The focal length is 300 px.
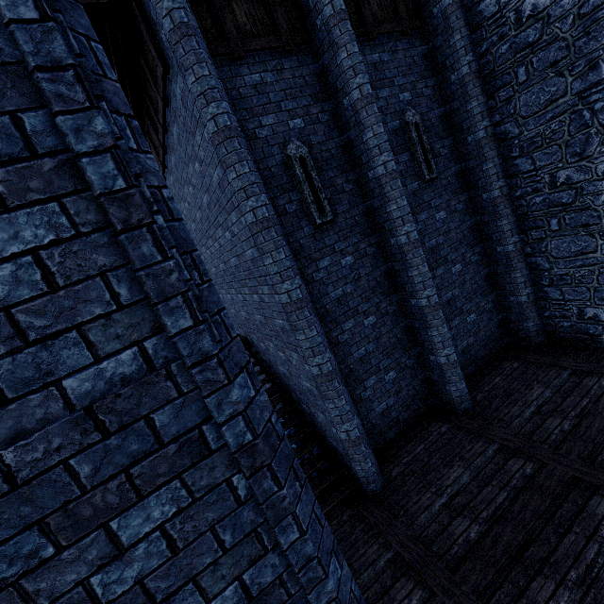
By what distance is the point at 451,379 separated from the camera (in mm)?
7188

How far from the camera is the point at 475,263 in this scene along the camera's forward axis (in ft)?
27.9

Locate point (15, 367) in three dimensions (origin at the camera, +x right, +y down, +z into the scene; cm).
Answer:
(-126, 29, 132)

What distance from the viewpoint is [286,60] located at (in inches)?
238

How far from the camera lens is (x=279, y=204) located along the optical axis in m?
6.04

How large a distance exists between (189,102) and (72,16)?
4.18m

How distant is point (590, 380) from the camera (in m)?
6.76

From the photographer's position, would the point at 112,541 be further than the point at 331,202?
No

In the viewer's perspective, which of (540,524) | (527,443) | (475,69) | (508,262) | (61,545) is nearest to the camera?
(61,545)

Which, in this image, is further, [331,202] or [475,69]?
[475,69]

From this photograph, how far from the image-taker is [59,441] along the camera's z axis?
139cm

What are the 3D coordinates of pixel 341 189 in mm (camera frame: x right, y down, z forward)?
(860, -2477, 6633)

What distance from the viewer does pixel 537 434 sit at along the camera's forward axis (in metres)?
6.04

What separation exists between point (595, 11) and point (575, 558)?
29.2 ft

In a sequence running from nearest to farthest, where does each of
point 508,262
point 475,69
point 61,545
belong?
point 61,545 < point 475,69 < point 508,262

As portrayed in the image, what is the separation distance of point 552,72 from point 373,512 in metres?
9.54

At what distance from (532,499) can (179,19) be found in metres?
9.27

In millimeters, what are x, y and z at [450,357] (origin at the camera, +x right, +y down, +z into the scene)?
(3455, 1283, 7020)

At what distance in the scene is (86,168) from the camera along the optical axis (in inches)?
54.9

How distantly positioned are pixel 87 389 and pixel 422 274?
643 cm

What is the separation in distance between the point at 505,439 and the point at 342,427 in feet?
11.2

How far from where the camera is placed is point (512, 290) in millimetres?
8492

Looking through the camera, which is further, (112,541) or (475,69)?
(475,69)
